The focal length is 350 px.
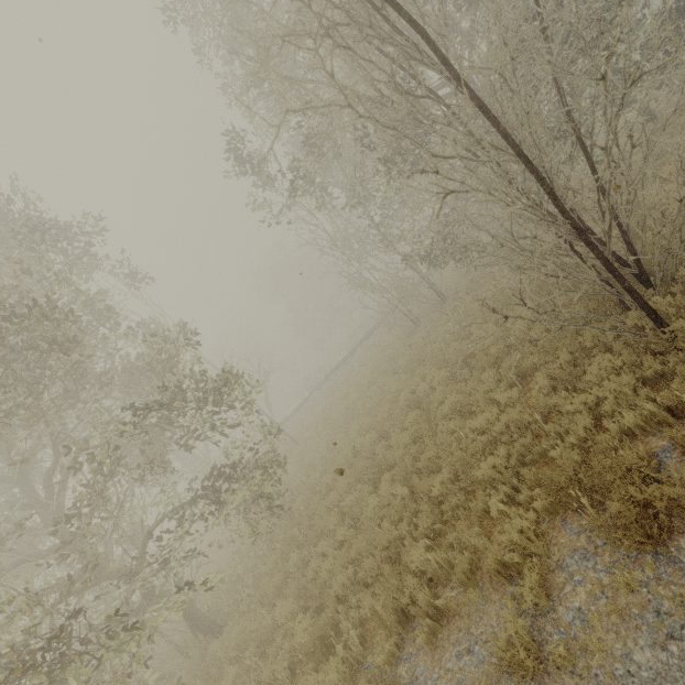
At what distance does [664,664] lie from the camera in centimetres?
298

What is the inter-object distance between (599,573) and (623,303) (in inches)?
192

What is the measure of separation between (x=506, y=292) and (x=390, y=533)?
27.9 ft

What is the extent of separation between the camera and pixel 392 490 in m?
7.94

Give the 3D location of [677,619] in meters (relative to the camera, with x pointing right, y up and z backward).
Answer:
(2.95, -2.44, -3.09)

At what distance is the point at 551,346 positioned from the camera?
24.2 feet

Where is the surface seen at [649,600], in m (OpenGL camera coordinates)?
(2.95, -2.49, -3.37)

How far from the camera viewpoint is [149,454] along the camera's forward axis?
13.0 meters

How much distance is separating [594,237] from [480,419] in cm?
392

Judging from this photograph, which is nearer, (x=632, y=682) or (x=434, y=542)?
(x=632, y=682)

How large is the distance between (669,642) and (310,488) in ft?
37.2

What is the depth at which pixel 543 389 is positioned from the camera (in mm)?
6676

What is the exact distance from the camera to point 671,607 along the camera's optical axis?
3212 millimetres

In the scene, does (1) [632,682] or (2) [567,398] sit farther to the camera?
(2) [567,398]

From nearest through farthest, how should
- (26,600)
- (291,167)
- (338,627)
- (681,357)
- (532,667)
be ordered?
(532,667) → (681,357) → (26,600) → (338,627) → (291,167)

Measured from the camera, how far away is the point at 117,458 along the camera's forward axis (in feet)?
27.8

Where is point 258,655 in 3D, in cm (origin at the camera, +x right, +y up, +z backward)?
(-200, -747, -835)

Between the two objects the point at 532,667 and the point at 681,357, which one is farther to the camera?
the point at 681,357

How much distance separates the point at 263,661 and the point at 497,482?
6.97m

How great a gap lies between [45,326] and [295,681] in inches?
348

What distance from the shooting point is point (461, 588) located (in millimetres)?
5204

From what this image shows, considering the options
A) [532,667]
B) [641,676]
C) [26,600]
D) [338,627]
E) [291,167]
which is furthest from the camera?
[291,167]

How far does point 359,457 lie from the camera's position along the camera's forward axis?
1241 cm
